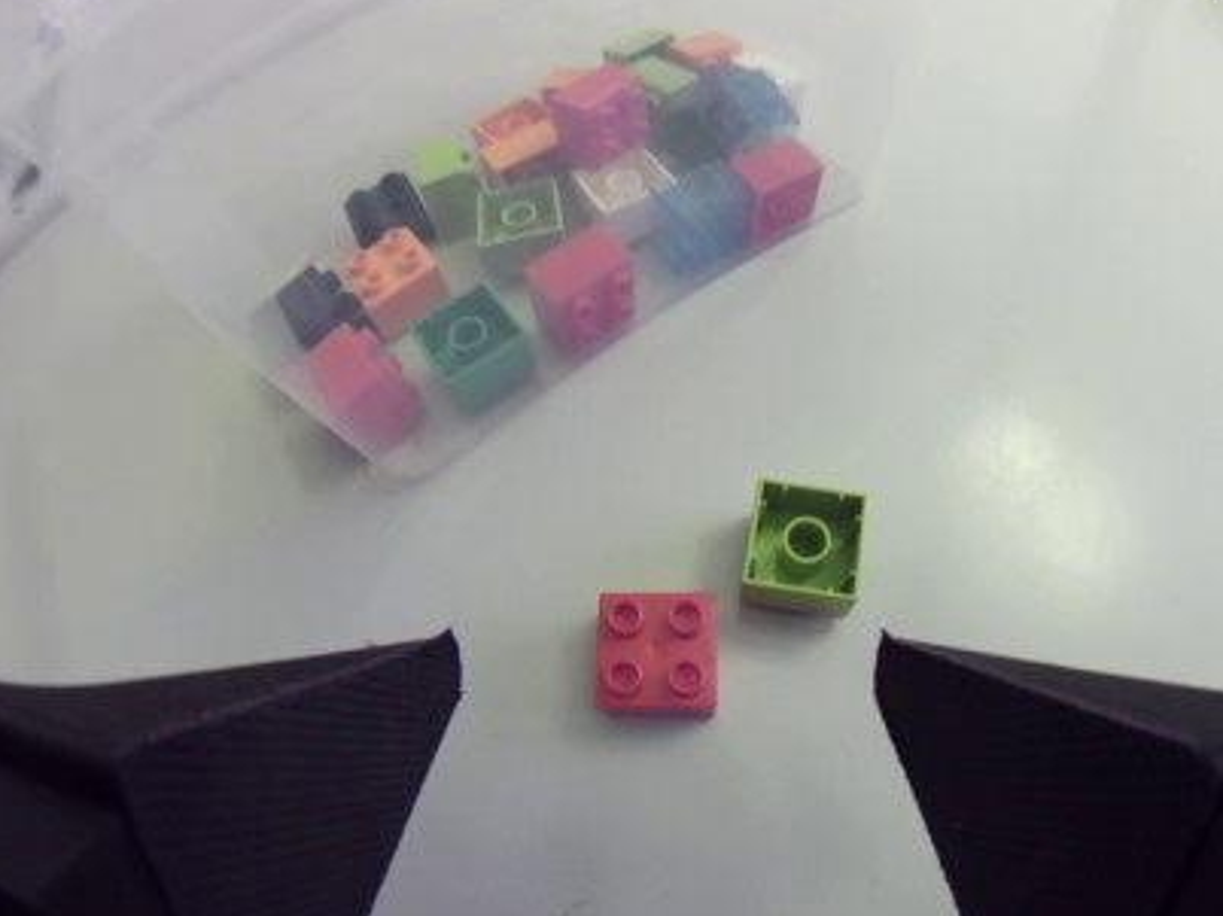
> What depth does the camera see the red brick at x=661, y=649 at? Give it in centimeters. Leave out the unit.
17.7
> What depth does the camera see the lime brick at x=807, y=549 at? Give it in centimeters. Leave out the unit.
19.4
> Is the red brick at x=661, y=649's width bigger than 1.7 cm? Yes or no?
Yes
